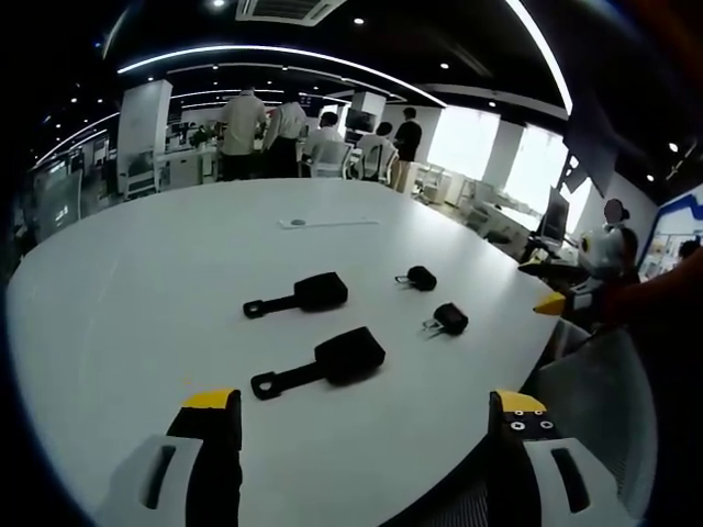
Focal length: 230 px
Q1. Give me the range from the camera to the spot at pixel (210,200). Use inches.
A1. 25.1 in

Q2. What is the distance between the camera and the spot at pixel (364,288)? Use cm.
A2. 41.2 cm

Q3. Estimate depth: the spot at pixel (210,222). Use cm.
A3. 50.8 cm

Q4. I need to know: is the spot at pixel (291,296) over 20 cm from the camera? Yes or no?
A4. Yes

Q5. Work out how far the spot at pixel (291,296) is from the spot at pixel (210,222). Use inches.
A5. 15.1 in

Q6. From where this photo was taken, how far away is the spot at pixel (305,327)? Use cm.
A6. 30.8 cm

